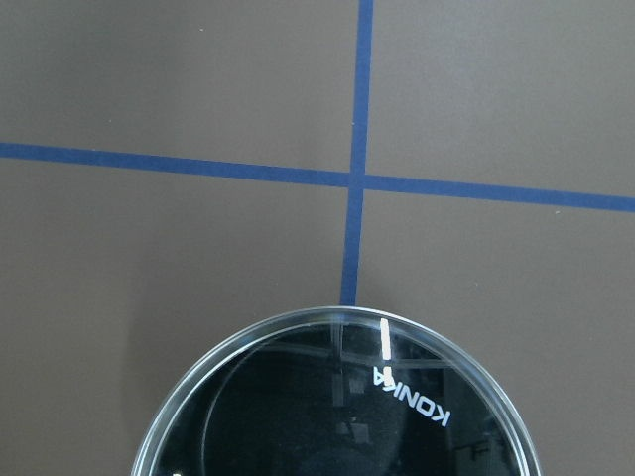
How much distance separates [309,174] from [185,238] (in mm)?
90

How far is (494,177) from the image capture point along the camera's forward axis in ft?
1.00

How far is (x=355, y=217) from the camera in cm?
30.0

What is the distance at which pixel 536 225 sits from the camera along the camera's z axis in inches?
11.90

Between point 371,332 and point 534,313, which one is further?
point 534,313

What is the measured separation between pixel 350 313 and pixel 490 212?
0.14 metres

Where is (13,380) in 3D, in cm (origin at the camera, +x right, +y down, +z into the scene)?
(-18.7, 8.7, 28.2)

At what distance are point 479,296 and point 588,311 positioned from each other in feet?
0.23

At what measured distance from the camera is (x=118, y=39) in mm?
309

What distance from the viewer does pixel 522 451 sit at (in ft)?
0.69

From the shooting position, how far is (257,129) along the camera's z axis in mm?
305

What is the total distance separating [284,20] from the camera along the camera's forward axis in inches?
12.37

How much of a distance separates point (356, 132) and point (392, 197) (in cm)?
5.0

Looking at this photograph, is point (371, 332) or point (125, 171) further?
point (125, 171)

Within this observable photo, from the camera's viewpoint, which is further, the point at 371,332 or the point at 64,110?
the point at 64,110

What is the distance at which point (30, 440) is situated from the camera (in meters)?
0.28

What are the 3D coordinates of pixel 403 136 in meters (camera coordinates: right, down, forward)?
(0.057, -0.069, 0.307)

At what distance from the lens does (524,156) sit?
0.31 meters

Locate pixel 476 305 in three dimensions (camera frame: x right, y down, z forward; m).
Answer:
(0.102, 0.042, 0.295)

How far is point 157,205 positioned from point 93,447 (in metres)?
0.15

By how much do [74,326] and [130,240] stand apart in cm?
6.3
